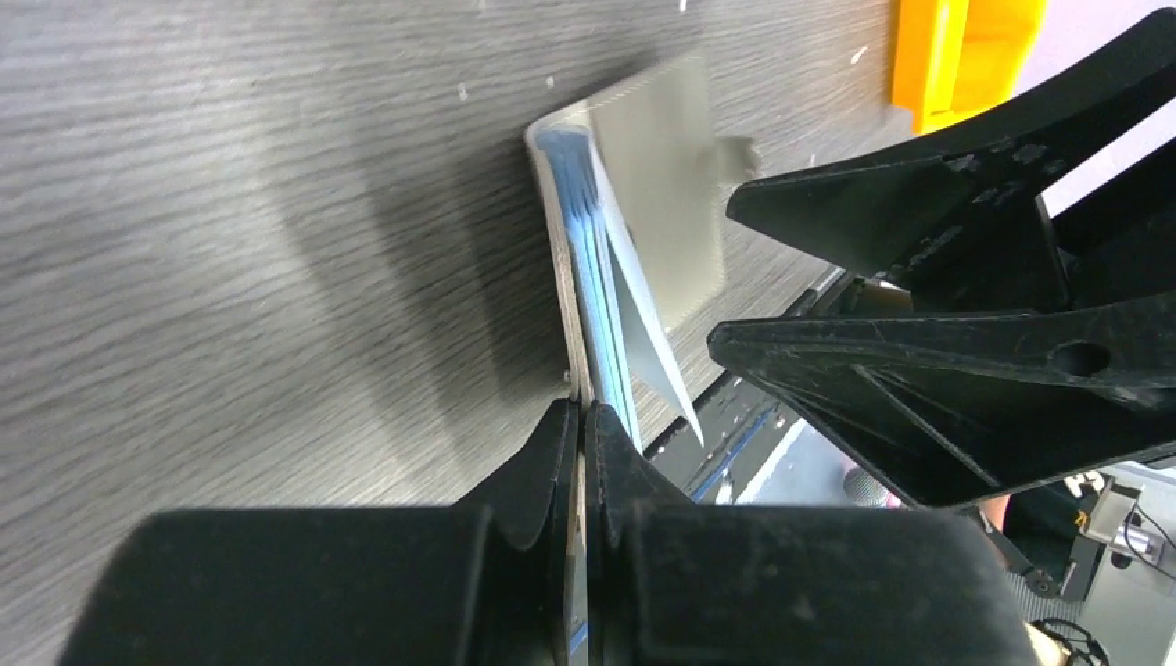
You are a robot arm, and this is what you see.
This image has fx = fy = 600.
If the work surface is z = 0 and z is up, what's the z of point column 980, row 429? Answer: 5.1in
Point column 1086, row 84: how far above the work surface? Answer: 5.1in
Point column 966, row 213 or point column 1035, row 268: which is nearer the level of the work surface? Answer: Point column 966, row 213
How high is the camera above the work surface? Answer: 5.1in
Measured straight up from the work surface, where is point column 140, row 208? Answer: 0.0in
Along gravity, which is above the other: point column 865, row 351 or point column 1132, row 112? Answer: Point column 1132, row 112
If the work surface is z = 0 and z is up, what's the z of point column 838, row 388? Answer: 3.8in
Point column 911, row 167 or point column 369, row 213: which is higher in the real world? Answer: Point column 911, row 167
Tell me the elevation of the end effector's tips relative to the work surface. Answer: 1.9in
